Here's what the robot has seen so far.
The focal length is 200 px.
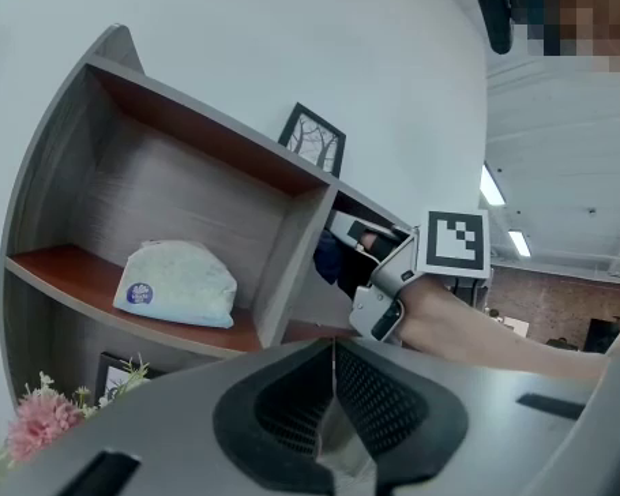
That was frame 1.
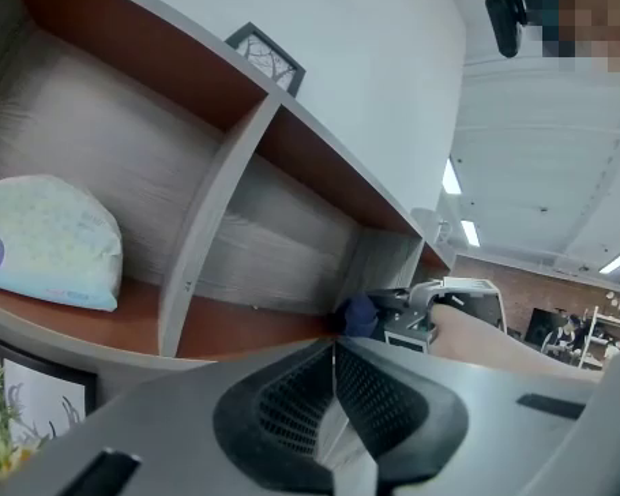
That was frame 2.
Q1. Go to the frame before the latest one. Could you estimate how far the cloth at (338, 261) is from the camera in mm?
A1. 245 mm, roughly.

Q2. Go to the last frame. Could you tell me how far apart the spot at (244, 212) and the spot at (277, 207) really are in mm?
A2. Straight line: 50 mm.

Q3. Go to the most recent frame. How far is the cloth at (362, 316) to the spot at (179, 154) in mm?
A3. It comes to 307 mm.

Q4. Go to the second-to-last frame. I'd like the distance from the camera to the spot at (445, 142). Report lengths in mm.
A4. Looks like 490 mm.

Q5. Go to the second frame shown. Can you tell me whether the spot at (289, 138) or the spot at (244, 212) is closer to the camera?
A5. Going with the spot at (289, 138).

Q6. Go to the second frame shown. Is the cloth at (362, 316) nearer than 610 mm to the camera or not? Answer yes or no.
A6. Yes.

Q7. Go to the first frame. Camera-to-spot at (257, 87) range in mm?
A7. The depth is 289 mm.

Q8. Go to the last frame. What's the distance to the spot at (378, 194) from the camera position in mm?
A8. It's 229 mm away.

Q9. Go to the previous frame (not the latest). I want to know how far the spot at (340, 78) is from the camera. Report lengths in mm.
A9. 342 mm from the camera.

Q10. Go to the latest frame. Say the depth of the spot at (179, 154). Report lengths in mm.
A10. About 207 mm.

